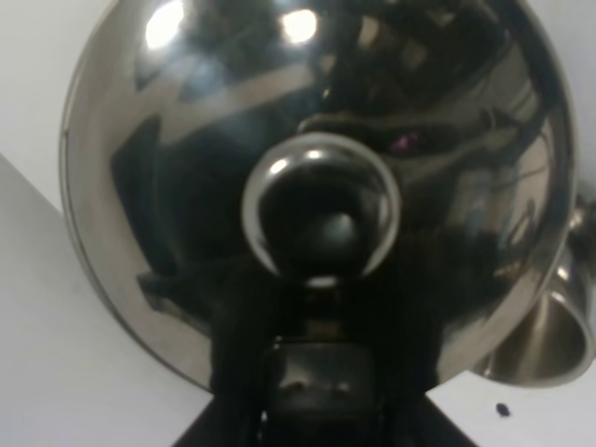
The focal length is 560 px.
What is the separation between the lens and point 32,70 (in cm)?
29.5

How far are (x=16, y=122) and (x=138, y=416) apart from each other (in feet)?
0.699

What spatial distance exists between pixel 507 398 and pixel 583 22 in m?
0.203

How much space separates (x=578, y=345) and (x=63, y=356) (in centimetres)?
32.6

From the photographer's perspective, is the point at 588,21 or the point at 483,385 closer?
the point at 588,21

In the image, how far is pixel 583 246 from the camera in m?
0.200

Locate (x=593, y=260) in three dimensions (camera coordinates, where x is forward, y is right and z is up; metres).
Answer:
(0.200, 0.104, -0.014)

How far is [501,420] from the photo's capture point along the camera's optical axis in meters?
0.313

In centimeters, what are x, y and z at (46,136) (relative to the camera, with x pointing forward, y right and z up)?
(33.2, -14.6, 4.9)

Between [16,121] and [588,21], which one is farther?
[16,121]

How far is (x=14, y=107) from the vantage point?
0.326 metres

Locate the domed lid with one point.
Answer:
(187, 186)

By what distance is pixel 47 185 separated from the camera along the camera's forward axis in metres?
0.373

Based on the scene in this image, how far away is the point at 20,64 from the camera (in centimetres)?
29.7

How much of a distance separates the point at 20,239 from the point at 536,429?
0.348m

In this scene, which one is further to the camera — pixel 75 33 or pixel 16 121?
pixel 16 121

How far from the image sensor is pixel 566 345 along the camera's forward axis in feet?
0.667

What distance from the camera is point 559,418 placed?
28.9cm
